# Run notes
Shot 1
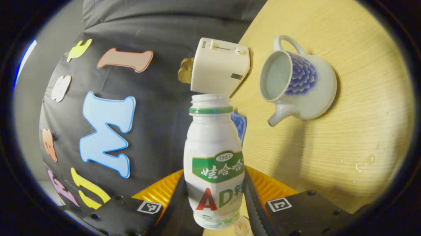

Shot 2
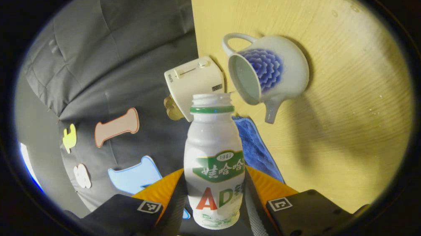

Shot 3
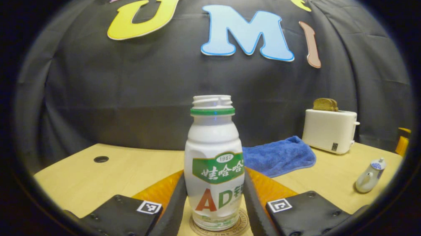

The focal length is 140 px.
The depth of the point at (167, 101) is 16.6in.
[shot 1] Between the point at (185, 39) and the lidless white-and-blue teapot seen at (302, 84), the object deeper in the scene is the point at (185, 39).
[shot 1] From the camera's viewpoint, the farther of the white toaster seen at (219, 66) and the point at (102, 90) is the point at (102, 90).
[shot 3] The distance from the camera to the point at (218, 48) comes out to 15.6in.
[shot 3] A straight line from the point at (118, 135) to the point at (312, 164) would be 26.7in long.
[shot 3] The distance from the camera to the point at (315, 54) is 16.7in.
